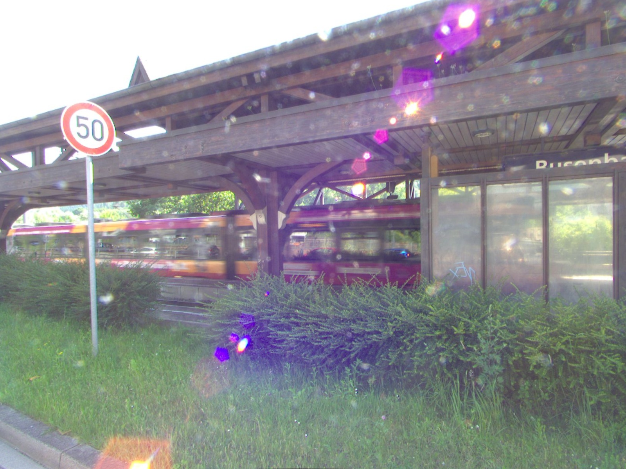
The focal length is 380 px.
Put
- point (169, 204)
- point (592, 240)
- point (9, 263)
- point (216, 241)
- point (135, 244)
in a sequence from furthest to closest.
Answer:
point (169, 204), point (135, 244), point (216, 241), point (9, 263), point (592, 240)

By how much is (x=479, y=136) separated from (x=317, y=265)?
11246 mm

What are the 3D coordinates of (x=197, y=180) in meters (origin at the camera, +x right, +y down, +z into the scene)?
(-2.53, -1.14, 8.35)

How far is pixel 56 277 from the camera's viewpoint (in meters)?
6.44

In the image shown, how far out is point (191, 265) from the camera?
62.1 ft

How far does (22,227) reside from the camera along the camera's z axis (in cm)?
2680

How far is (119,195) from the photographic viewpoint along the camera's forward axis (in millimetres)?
10072

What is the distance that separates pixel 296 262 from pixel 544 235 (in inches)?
488

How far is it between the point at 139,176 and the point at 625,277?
24.4ft

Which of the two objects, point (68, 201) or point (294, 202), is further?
point (68, 201)

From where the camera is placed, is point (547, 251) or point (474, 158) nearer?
point (547, 251)

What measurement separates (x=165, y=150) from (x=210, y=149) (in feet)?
2.86

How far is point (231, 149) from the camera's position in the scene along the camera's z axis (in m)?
5.19

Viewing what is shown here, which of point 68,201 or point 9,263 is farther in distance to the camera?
point 68,201

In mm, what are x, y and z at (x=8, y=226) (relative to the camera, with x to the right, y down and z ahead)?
(-9568, -252, 11718)

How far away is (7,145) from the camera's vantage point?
1102 centimetres

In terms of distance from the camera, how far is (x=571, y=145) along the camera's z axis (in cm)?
554

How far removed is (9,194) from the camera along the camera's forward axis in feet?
31.6

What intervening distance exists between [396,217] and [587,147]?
8398 millimetres

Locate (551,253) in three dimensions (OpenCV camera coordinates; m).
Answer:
(2.48, 0.19, 4.10)

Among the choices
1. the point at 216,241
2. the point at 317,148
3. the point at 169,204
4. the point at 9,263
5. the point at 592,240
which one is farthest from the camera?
the point at 169,204

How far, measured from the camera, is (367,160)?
6675mm

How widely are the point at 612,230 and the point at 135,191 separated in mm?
9491
